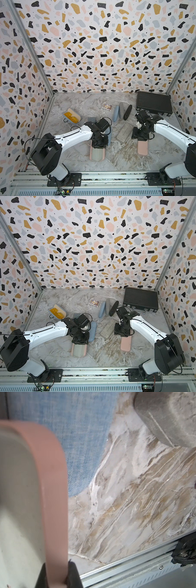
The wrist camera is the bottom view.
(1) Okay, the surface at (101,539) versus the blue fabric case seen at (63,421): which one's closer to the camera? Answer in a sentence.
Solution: For the surface at (101,539) versus the blue fabric case seen at (63,421), closer to the camera is the blue fabric case seen at (63,421).
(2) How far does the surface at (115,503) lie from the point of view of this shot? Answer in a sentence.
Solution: Relative to the camera, the surface at (115,503) sits at a depth of 182mm.
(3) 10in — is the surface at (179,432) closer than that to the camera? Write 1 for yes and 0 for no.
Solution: 1
